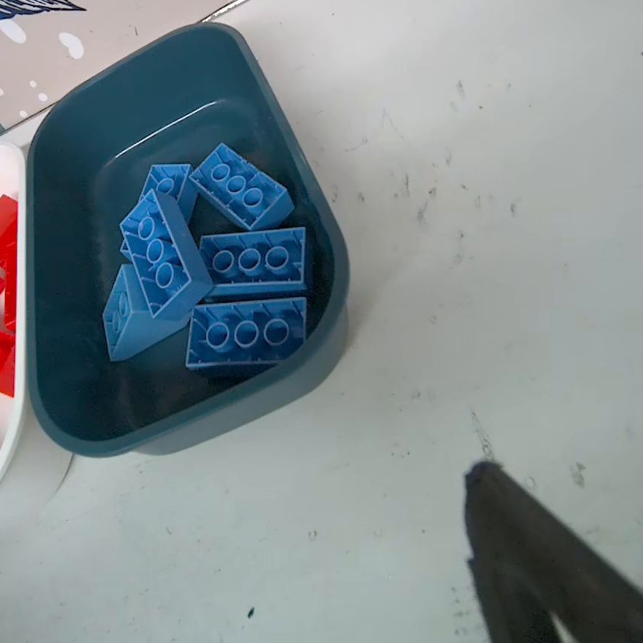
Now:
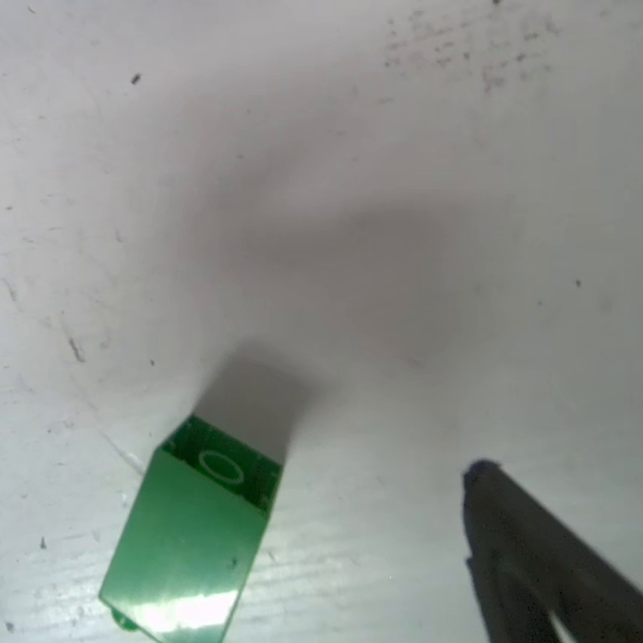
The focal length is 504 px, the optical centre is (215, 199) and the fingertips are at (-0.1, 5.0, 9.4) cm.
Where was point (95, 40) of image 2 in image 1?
[218, 568]
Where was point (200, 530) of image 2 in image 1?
out of view
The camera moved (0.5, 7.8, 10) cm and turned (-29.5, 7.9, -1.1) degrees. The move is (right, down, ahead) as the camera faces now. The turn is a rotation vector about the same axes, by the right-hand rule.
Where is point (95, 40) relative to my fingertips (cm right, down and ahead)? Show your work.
Same point in image 1: (218, 568)
Lens distortion: small, but non-square pixels can throw off triangulation
Depth ≈ 17.8 cm
Right of the camera ≈ -4.3 cm
Down from the camera ≈ -5.3 cm
Offset = (right, down, depth) - fingertips = (-4.3, -5.3, 17.8) - (-0.1, 5.0, 9.4) = (-4.2, -10.3, 8.4) cm
Between the fingers? no
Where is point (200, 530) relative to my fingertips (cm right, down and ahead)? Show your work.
Same point in image 1: out of view, so can't triangulate
Depth ≈ 11.9 cm
Right of the camera ≈ -0.4 cm
Down from the camera ≈ 7.3 cm
Offset = (right, down, depth) - fingertips = (-0.4, 7.3, 11.9) - (-0.1, 5.0, 9.4) = (-0.3, 2.3, 2.5) cm
Between the fingers? no
